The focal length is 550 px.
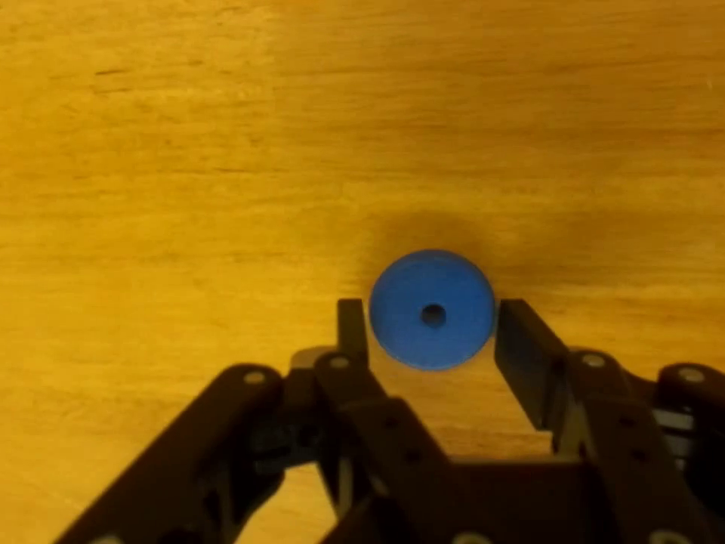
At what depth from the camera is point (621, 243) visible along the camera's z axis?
0.167 meters

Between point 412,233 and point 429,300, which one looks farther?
point 412,233

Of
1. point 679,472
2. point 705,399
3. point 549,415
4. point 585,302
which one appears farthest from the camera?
point 585,302

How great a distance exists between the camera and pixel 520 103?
0.541 feet

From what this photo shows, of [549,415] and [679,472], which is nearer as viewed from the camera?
[679,472]

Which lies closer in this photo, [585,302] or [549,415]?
[549,415]

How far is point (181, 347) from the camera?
198 millimetres

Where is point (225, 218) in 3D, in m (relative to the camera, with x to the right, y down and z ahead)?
(-0.047, -0.018, 0.187)

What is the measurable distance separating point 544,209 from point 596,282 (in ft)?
0.089

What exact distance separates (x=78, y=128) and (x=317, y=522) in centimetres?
16.5

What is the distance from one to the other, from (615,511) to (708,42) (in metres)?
0.135

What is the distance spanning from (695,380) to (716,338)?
2.25 inches

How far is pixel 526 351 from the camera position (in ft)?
0.502

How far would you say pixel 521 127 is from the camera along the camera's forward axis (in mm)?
166

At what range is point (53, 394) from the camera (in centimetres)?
21.1

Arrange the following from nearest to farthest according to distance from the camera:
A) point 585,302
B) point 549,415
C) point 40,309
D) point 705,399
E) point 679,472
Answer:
point 679,472, point 705,399, point 549,415, point 585,302, point 40,309

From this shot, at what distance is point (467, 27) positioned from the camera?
164 millimetres

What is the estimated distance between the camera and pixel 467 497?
0.251 feet

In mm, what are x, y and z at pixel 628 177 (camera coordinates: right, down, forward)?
(76, -27, 163)

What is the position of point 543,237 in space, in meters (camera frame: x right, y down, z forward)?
(0.054, -0.010, 0.170)

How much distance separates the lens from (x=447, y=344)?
151 mm

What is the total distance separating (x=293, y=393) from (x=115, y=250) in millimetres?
111

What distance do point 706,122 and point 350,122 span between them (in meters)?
0.100
